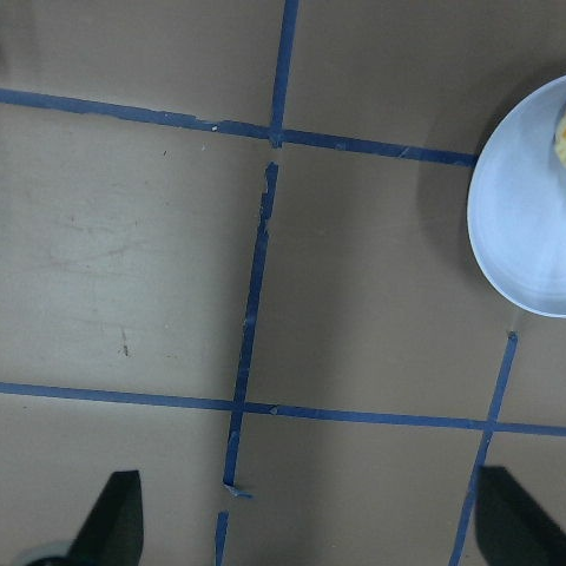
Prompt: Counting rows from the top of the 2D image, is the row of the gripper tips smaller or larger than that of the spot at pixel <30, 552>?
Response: smaller

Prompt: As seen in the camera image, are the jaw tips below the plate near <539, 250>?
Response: yes

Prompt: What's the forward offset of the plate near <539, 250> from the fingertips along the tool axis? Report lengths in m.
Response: 0.32

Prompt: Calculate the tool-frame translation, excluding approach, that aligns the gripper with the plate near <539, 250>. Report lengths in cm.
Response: right by 23, up by 5

